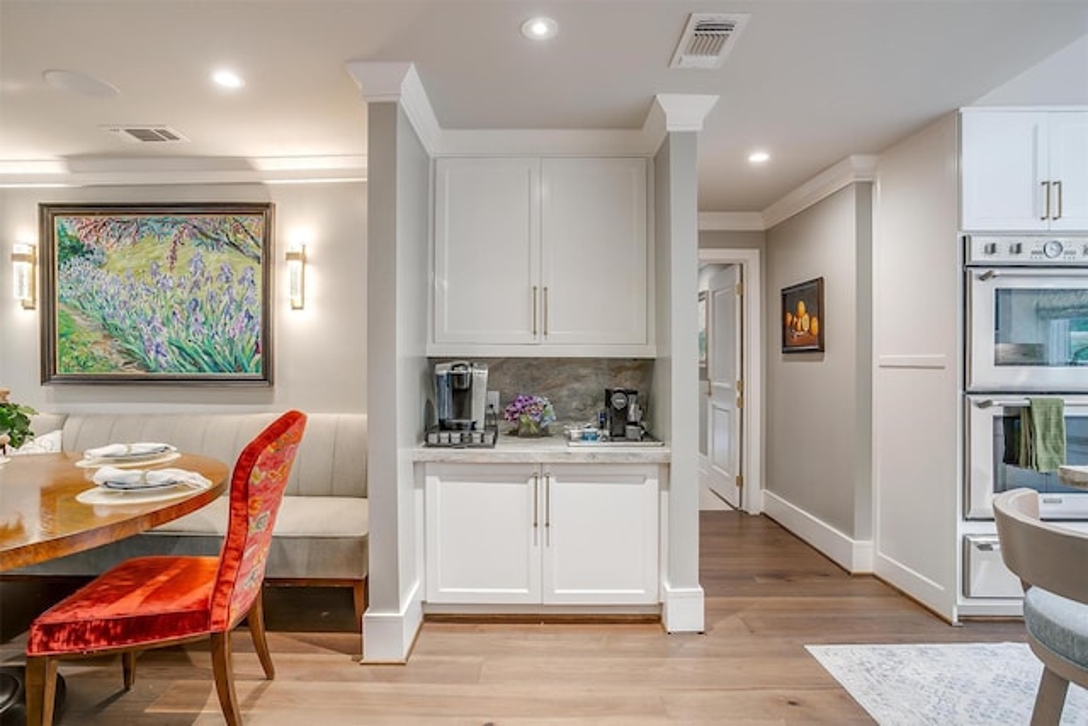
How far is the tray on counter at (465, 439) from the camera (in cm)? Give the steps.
Edges: (424, 437), (497, 439)
True size: about 35.5 cm
Size in the image = sqrt((497 - 424)^2 + (439 - 437)^2) = 73 px
Focal length: about 540 px
Depth = focal length * true size / size in the image = 540 * 35.5 / 73 = 262.6 cm
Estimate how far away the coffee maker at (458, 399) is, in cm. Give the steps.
Edges: (461, 360), (461, 430)
True size: about 35.8 cm
Size in the image = 430 - 360 = 70 px
Depth = focal length * true size / size in the image = 540 * 35.8 / 70 = 276.2 cm
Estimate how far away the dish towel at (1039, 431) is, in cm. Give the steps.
Edges: (1042, 397), (1042, 473)
True size: about 34.8 cm
Size in the image = 473 - 397 = 76 px
Depth = focal length * true size / size in the image = 540 * 34.8 / 76 = 247.3 cm
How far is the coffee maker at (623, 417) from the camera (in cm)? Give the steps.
Edges: (622, 388), (622, 439)
True size: about 26.9 cm
Size in the image = 439 - 388 = 51 px
Depth = focal length * true size / size in the image = 540 * 26.9 / 51 = 284.8 cm
